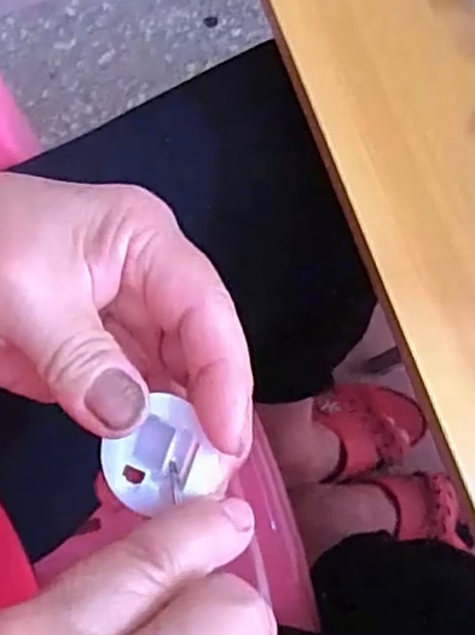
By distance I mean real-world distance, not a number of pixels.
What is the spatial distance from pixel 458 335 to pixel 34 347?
0.496 ft

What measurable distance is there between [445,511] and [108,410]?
55.2 centimetres

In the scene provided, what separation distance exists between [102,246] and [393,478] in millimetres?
538

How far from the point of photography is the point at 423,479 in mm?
688

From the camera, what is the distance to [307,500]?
23.98 inches

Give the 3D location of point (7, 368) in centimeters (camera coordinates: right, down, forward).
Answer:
(-7.2, 1.6, 22.2)

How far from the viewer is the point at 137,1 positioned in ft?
2.89

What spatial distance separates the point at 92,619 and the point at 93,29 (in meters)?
0.84

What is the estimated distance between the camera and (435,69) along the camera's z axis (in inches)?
11.53

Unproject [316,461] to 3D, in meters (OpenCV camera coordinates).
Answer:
(0.066, 0.123, 0.632)

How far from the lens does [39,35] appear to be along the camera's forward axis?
0.86m

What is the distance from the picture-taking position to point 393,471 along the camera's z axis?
70.2 cm

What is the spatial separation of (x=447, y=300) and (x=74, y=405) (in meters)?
0.14

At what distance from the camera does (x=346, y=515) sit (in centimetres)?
61.1

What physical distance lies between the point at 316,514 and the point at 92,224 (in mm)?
452

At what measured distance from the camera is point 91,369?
194mm

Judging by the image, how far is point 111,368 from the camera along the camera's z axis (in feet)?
0.64

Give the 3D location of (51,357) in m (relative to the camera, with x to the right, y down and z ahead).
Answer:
(-0.051, 0.011, 0.193)
